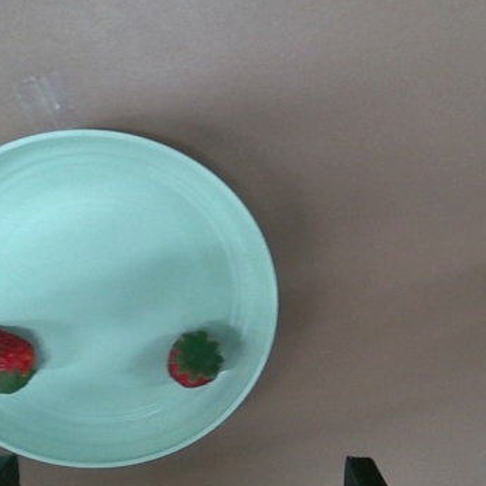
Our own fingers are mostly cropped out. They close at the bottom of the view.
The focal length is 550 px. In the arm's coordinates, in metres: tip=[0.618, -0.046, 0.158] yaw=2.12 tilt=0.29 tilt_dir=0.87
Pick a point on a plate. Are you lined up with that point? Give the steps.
Plate: at (89, 170)
Where the gripper would land: (172, 273)
Gap right in the image ≈ -0.039 m
Gap up in the image ≈ 0.061 m
Image right, in the arm's axes = (cos(yaw), sin(yaw)) = (cos(2.12), sin(2.12)) = (-0.522, 0.853)
Image up, in the arm's axes = (-sin(yaw), cos(yaw)) = (-0.853, -0.522)
Move = gap right * image right + gap up * image up = -0.039 * (-0.522, 0.853) + 0.061 * (-0.853, -0.522) = (-0.032, -0.065) m
Goal = tip + move = (0.618, -0.046) + (-0.032, -0.065) = (0.586, -0.111) m
Distance to move = sqrt((-0.032)^2 + (-0.065)^2) = 0.072 m
Lined up (within 0.02 m)? 0.072 >= 0.02, so no
